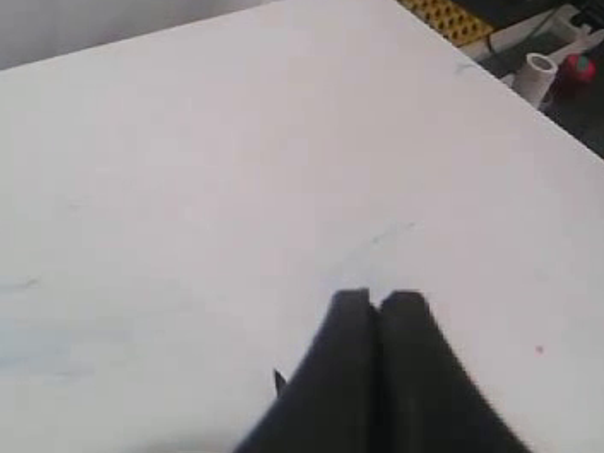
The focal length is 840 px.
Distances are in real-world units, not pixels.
From the point at [526, 250] to the point at [166, 320] it is 272 millimetres.
Taking depth into account, the point at [442, 14] and the point at [312, 82] are 1428 millimetres apart.
The distance between the lens and the point at [526, 250] is 616 millimetres.
